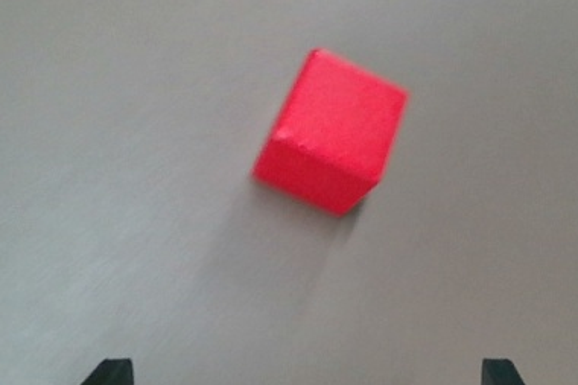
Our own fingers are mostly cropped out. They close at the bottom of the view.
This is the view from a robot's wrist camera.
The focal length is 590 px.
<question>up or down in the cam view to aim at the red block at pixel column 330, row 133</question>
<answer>up</answer>
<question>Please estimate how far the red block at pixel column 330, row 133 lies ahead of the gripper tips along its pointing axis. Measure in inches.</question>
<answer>~3.4 in</answer>
